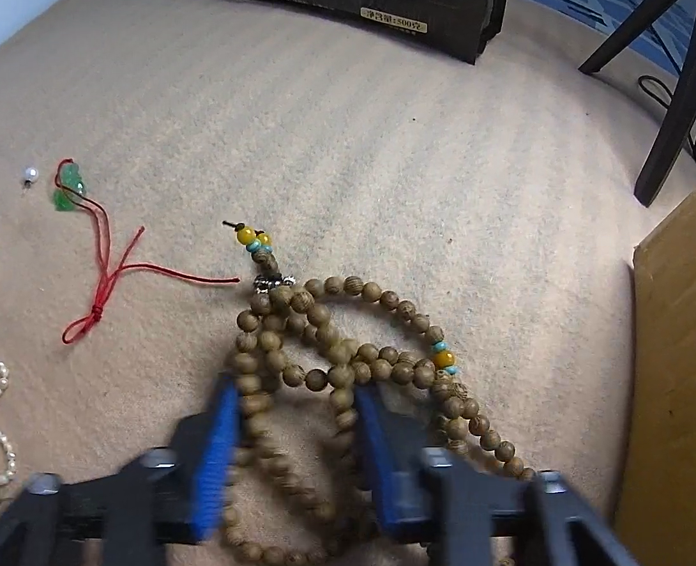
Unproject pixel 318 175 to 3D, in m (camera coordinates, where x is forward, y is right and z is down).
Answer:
(0.159, -0.012, -0.045)

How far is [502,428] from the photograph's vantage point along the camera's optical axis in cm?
11.6

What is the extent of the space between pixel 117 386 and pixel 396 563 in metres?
0.11

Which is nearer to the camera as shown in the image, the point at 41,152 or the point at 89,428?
the point at 89,428

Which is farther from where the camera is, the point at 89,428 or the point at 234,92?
the point at 234,92

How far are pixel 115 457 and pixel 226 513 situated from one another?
4.2 centimetres

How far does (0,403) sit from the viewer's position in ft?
0.34

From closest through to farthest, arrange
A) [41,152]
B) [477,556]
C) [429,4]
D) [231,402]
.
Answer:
[477,556] < [231,402] < [41,152] < [429,4]

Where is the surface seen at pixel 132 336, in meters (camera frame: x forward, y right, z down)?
(0.122, -0.075, 0.019)

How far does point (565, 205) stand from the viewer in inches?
6.36

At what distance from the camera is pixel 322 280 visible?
13.7 cm

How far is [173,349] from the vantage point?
0.12 meters

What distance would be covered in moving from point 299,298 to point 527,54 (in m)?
0.25

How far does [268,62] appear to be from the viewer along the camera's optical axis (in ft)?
0.66

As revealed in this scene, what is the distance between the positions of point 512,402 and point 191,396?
0.346 feet

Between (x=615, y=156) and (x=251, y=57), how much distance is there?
0.23 meters

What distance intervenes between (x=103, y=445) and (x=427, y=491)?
4.04 inches

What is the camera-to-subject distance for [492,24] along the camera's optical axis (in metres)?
0.22

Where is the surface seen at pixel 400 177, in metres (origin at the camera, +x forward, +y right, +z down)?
(0.161, 0.023, -0.044)

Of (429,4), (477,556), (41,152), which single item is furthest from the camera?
(429,4)

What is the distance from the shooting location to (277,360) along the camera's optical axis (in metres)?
0.11

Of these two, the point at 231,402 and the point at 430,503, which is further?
the point at 231,402

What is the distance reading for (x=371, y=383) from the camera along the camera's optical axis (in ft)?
0.37
